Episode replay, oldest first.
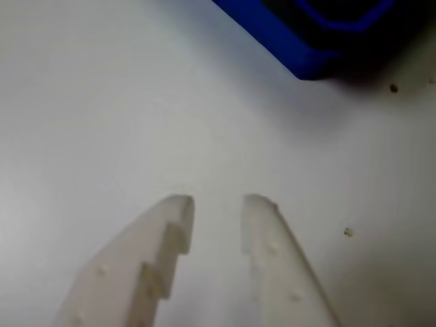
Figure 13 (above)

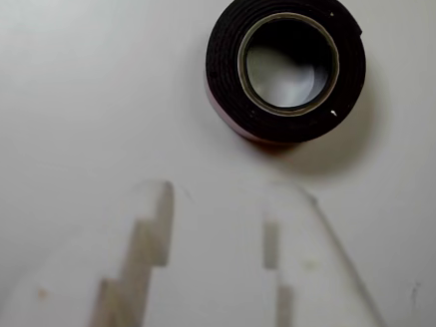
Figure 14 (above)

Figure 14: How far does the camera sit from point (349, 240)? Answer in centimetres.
18.4 centimetres, roughly.
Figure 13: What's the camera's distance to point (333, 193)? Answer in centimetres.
21.3 centimetres, roughly.
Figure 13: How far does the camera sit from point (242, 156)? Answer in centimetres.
Around 22.1 centimetres.
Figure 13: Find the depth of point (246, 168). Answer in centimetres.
The depth is 21.9 centimetres.
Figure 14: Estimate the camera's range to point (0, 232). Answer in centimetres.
About 17.6 centimetres.
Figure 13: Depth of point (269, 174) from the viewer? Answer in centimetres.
The depth is 21.8 centimetres.
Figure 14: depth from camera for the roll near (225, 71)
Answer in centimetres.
I'd say 14.7 centimetres.
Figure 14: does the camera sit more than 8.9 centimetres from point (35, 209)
Yes
